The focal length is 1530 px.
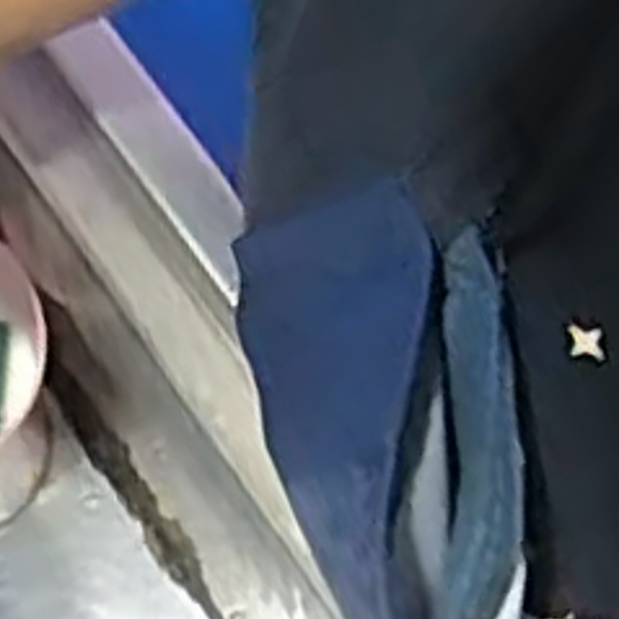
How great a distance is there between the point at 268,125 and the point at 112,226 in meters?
0.240

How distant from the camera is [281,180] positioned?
1.094 ft

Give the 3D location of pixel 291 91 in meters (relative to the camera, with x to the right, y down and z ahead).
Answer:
(-0.004, -0.045, 0.319)

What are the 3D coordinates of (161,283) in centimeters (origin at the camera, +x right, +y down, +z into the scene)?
(-5.4, -0.9, 55.7)

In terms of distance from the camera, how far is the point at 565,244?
0.281 m

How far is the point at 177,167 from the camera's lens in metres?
0.554

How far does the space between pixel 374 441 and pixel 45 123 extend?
295mm

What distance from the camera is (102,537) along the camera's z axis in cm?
93.8

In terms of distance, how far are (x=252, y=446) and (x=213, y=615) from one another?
1.356 ft

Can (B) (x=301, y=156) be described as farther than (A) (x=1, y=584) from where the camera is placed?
No

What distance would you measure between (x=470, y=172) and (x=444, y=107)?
0.012 metres

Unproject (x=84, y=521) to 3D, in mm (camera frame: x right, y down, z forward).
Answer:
(-140, 132, 941)

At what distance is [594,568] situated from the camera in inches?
12.15

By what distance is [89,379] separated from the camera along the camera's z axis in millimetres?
948

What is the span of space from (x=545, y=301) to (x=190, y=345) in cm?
27.7

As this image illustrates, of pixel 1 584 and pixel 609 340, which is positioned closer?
pixel 609 340

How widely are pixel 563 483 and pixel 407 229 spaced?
2.39 inches

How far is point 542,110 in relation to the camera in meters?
0.266

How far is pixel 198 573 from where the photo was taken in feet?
3.071

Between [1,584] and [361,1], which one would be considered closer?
[361,1]

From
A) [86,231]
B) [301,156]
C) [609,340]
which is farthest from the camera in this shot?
[86,231]

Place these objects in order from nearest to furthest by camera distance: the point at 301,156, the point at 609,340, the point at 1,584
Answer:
1. the point at 609,340
2. the point at 301,156
3. the point at 1,584

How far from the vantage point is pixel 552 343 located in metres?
0.293
